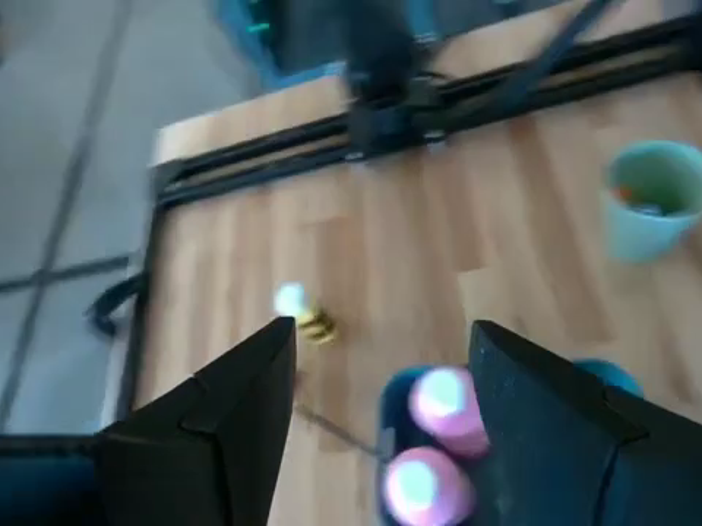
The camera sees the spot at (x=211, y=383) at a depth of 7.3 centimeters.
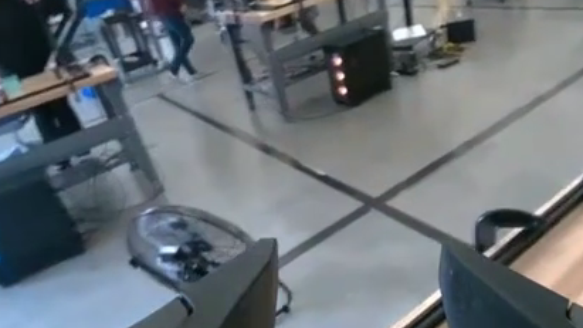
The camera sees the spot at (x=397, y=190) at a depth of 250.1 centimeters.
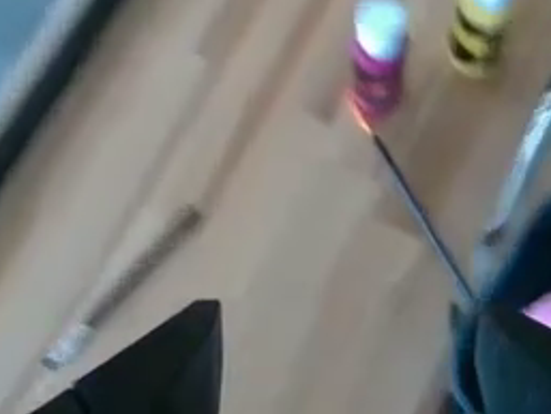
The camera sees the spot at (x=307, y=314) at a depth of 44.5 centimeters.
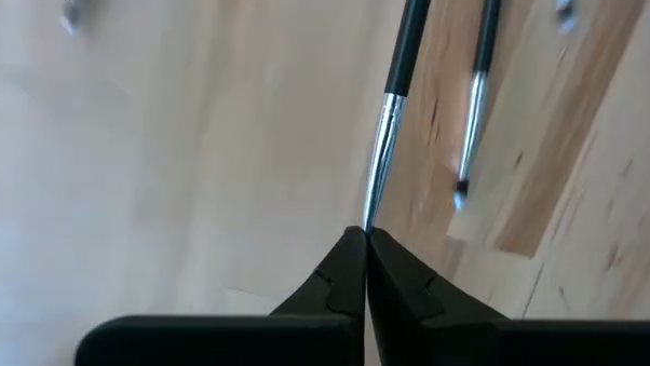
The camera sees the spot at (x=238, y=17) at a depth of 12.7 centimeters.
